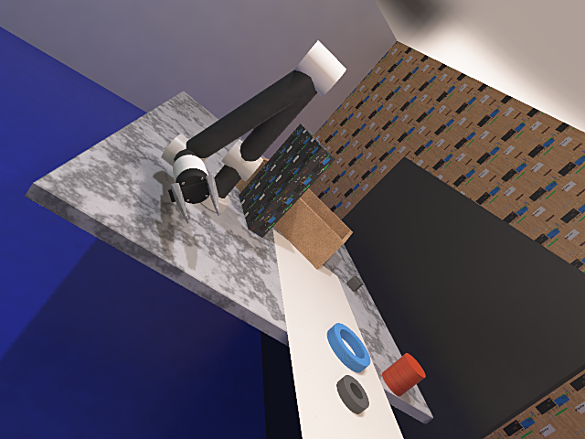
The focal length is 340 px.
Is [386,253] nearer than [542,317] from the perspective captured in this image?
No

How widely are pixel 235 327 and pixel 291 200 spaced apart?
4.047 ft

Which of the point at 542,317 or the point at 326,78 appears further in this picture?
the point at 542,317

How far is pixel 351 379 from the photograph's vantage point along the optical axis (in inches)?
25.68

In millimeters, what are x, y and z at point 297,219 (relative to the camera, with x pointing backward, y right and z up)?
(-1055, 15, 1)

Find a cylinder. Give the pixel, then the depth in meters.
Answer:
(403, 375), 0.774 meters

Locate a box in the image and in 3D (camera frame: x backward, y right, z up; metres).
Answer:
(283,180), at (-0.891, -0.023, 0.101)

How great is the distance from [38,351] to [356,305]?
3.338 feet

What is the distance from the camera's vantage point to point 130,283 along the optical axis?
158.5 cm

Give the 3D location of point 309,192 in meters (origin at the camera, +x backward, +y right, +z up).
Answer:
(-1.291, 0.064, 0.102)

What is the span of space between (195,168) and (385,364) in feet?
2.194

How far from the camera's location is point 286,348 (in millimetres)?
1735

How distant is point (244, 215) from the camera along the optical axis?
3.146 feet

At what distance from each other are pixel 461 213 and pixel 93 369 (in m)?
1.469

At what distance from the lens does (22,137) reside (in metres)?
1.827

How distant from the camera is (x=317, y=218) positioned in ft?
3.404

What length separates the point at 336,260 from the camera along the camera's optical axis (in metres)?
1.299

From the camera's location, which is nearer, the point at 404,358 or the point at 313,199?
the point at 404,358

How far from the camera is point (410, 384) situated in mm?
774
